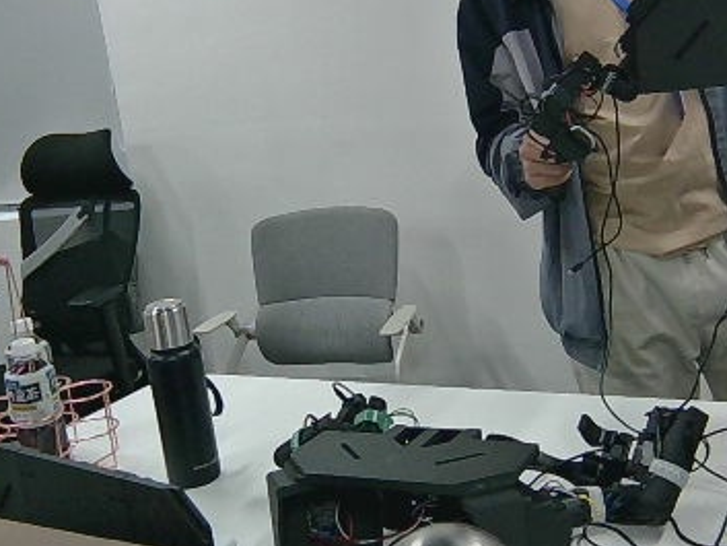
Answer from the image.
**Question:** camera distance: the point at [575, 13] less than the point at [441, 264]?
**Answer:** yes

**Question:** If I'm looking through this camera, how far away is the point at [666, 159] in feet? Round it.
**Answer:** 5 ft

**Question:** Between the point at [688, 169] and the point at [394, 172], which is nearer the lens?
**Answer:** the point at [688, 169]

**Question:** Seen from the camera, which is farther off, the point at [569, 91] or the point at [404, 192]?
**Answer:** the point at [404, 192]

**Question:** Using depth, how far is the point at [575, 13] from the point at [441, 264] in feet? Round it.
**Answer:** 5 ft

